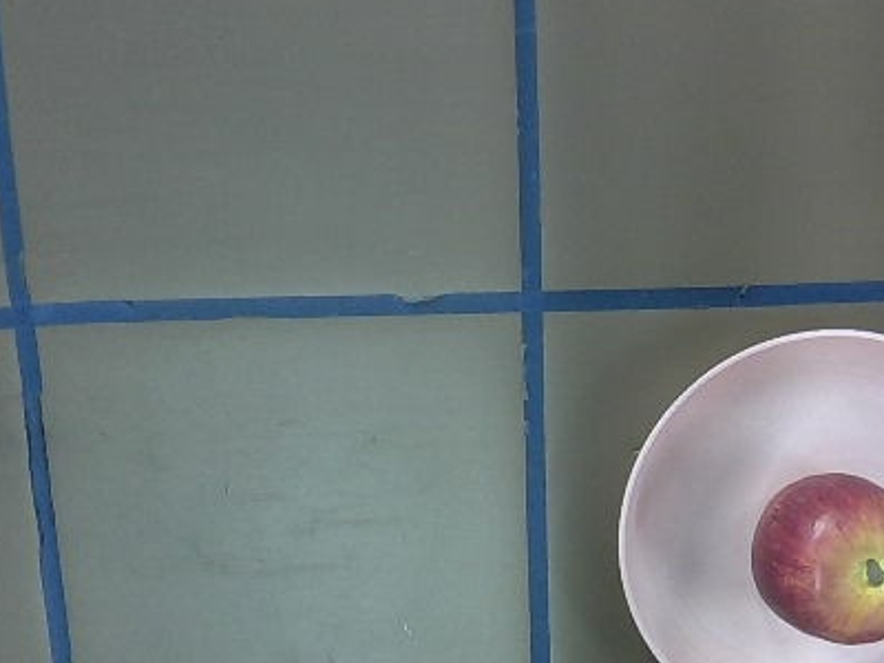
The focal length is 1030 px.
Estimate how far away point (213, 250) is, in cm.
47.9
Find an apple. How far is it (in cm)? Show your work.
Pixel: (838, 562)
Endpoints: (840, 474), (840, 644)
Size in the image = 644 - 474 = 170 px
Actual size: about 7.5 cm
Depth = focal length * actual size / size in the image = 1030 * 7.5 / 170 = 45.4 cm
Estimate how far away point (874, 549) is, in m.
0.438
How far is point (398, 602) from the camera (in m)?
0.513
